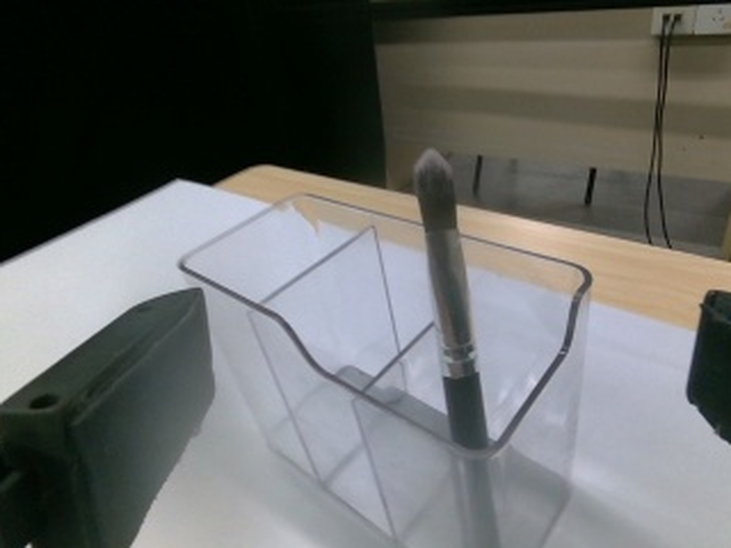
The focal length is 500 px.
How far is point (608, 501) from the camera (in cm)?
18.1
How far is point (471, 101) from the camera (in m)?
1.432
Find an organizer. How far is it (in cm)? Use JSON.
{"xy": [311, 277], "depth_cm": 16.7}
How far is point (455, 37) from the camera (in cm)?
135.3
